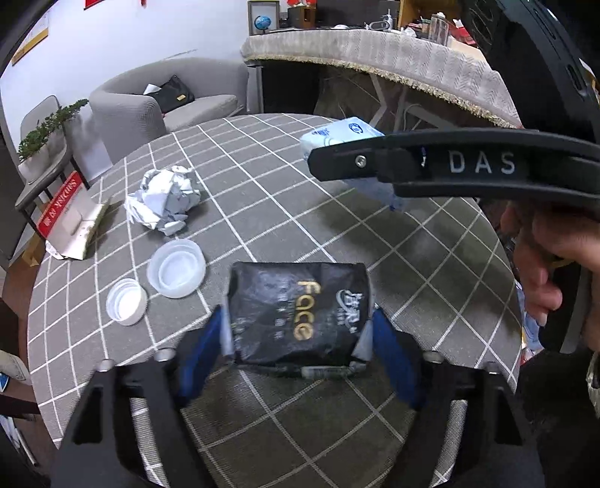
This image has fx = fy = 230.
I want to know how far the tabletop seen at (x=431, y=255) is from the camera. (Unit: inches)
5.9 in

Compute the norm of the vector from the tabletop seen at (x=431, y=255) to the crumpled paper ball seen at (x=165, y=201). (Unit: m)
0.195 m

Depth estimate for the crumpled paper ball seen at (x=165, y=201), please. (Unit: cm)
14.0 cm

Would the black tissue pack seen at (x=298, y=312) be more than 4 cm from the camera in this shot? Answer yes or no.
yes

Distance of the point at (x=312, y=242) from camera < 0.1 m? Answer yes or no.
no

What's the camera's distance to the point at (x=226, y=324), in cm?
10.0 cm

